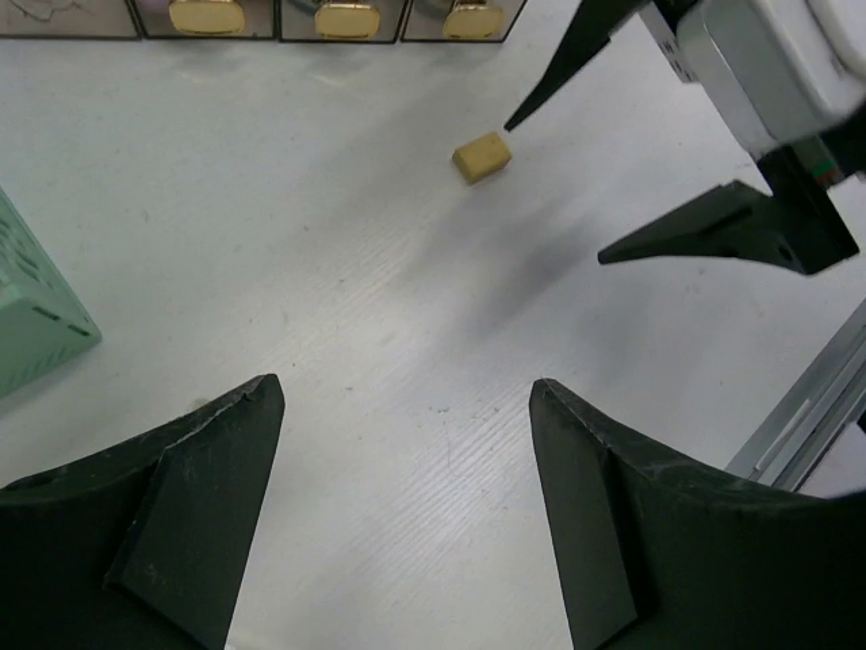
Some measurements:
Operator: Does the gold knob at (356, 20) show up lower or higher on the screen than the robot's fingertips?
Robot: higher
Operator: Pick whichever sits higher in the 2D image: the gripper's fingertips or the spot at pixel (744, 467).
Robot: the gripper's fingertips
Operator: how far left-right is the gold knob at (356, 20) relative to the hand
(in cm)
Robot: left 4 centimeters
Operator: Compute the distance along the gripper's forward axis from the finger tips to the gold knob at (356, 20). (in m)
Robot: roughly 0.26 meters
